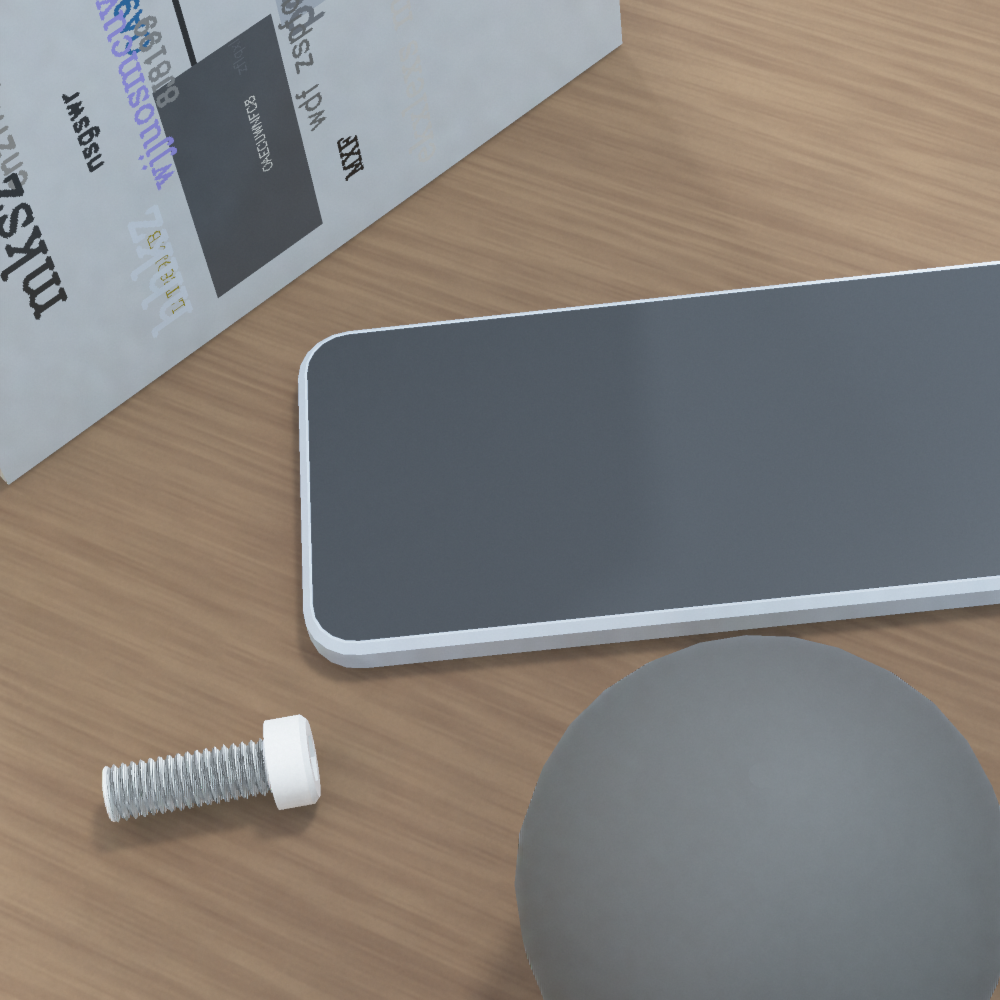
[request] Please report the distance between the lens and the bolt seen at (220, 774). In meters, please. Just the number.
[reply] 0.40
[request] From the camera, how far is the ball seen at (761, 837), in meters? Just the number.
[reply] 0.32
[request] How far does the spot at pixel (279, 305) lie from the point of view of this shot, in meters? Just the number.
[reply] 0.46
